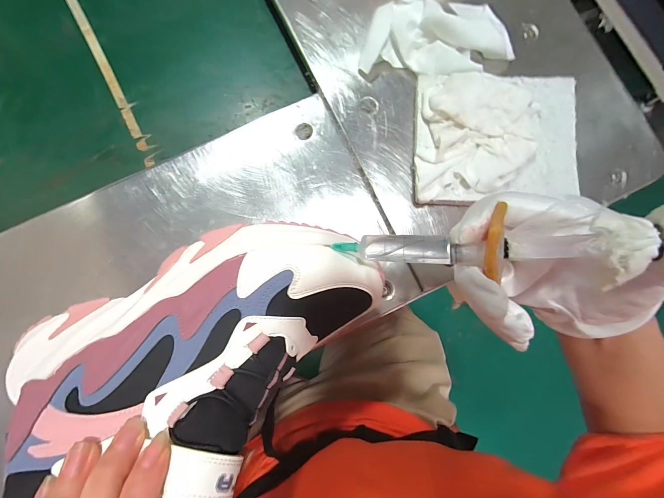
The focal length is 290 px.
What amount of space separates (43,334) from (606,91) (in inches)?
21.27

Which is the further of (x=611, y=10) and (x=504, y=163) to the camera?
(x=611, y=10)

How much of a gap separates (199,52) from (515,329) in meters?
0.431

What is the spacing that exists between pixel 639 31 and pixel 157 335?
1.709 meters

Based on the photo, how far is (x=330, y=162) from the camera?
297 mm

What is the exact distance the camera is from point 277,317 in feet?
0.623

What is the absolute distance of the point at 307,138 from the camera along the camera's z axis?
29.9cm

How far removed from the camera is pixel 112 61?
34.7cm

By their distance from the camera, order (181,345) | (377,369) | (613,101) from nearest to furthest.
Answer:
1. (181,345)
2. (613,101)
3. (377,369)

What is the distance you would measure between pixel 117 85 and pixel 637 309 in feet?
1.716

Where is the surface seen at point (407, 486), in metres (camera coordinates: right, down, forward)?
(0.054, 0.172, 0.208)

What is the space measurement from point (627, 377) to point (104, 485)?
338mm

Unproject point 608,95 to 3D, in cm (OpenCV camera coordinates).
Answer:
(28.6, -15.9, 29.9)

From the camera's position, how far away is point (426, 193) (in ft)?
0.896

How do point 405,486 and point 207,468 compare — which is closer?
point 207,468

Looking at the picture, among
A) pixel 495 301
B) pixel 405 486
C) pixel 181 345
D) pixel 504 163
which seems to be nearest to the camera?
pixel 495 301

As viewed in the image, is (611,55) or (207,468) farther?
(611,55)

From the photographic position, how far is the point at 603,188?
0.989 ft

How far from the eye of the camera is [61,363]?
18.4cm

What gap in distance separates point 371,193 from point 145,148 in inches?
10.45

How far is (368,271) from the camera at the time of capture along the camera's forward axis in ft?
0.662

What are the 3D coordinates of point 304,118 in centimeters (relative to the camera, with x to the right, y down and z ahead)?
(-2.9, -13.7, 30.3)

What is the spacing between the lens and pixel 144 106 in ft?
1.115
